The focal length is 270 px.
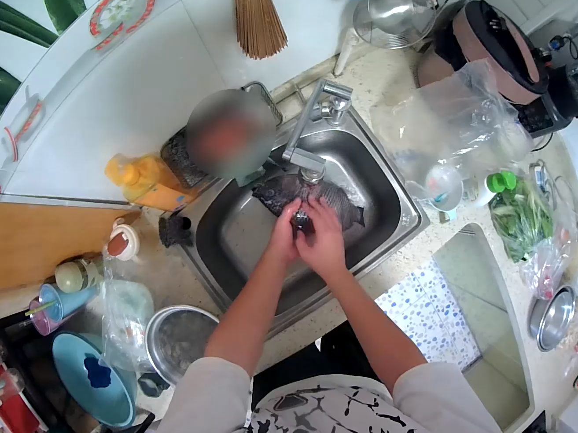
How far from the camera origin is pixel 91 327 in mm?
641

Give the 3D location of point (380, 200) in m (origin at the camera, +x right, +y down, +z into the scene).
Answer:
(0.294, -0.051, 0.839)

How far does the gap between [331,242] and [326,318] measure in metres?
0.24

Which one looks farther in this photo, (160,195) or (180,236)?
(180,236)

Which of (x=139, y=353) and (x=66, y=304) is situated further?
(x=139, y=353)

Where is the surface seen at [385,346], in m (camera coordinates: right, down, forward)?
(0.155, 0.211, 0.385)

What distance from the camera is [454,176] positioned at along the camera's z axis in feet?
1.84

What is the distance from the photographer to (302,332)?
0.63 m

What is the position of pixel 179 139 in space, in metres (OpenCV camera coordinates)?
(-0.212, -0.148, 0.483)

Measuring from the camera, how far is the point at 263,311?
0.45m

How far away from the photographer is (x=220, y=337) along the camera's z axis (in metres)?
0.40

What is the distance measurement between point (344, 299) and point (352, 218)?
0.21 meters

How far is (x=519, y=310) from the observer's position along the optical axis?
2.035 ft

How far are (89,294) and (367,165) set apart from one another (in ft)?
3.03

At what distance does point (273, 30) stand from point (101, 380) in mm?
1002

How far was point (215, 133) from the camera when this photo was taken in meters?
0.53

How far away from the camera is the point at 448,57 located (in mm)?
429

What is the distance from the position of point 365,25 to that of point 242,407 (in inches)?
26.26

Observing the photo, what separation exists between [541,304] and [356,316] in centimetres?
74.6

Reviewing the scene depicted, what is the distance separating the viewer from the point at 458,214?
0.63 meters
